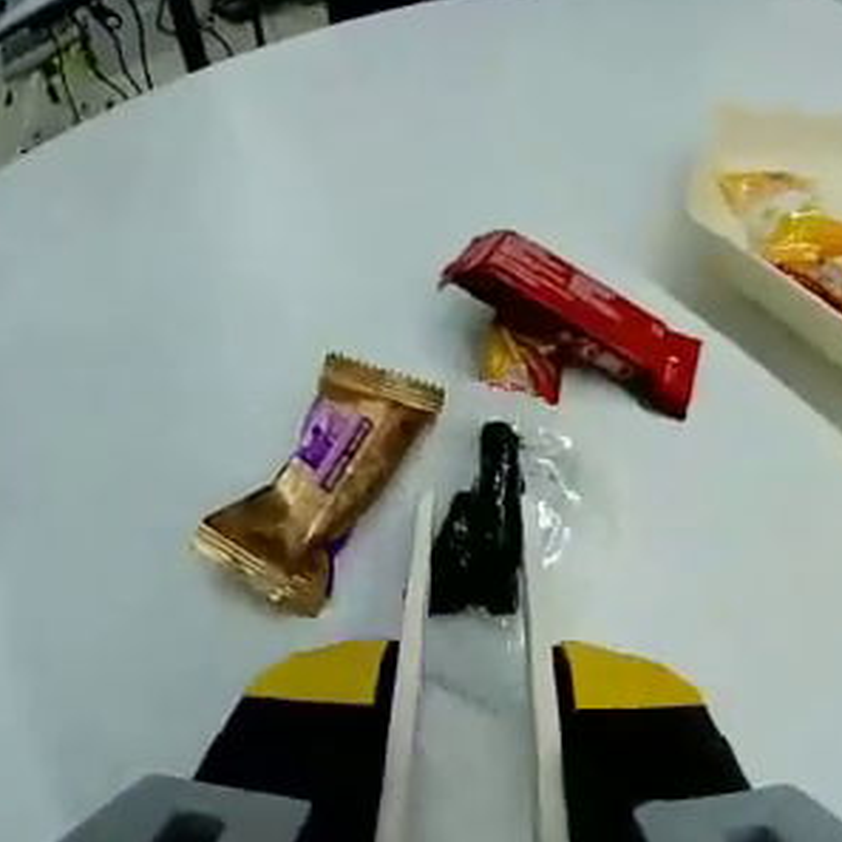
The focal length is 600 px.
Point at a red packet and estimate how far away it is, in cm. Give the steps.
Pixel: (574, 318)
Opposite edges: (466, 251), (693, 385)
Span in pixels = √((693 - 466)² + (385 - 251)²) = 264 px
True span ≈ 9.1 cm
Distance = focal length · true span / span in pixels = 600 · 9.1 / 264 = 20.7 cm
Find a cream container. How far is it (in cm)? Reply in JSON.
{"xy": [744, 134], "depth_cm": 27.9}
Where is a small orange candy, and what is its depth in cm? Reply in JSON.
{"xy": [511, 361], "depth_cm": 19.7}
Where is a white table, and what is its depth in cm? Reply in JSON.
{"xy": [143, 233], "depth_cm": 29.9}
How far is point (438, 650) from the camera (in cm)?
13.4
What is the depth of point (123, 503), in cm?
18.4
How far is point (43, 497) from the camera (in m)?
0.187
